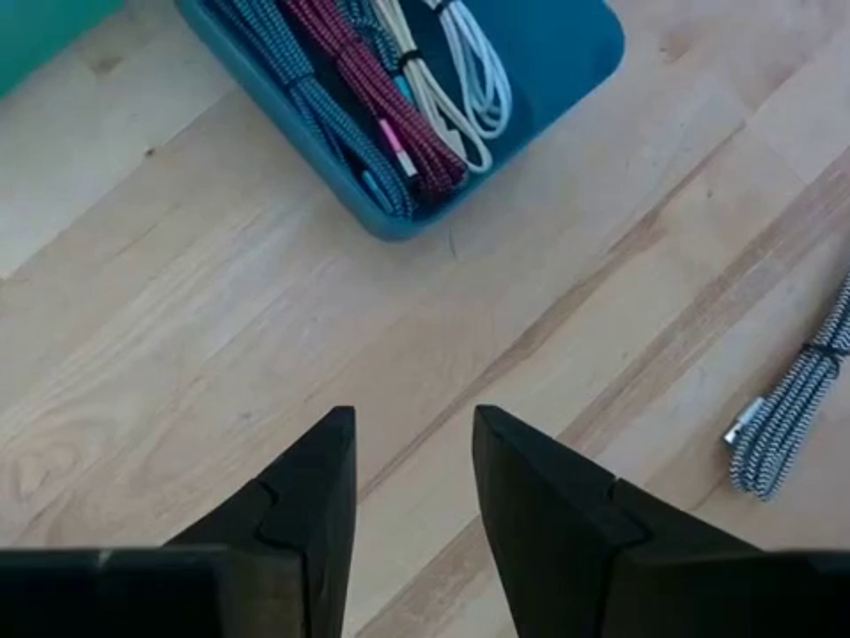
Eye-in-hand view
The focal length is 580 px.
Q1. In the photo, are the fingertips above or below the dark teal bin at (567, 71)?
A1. Below.

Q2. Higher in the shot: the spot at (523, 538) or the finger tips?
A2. The finger tips.

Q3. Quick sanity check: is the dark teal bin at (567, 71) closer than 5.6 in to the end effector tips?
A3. No.

